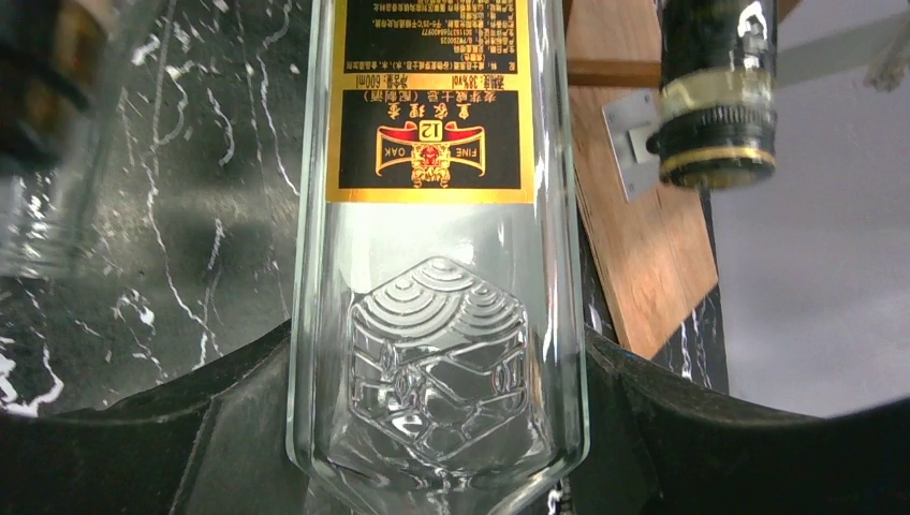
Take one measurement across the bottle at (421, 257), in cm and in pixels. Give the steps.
True size ≈ 6.3 cm
Opposite edges: (299, 257), (577, 257)
Apparent size = 577 - 299 = 278 px
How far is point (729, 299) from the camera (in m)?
0.650
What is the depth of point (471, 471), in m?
0.095
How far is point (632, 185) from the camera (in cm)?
48.1
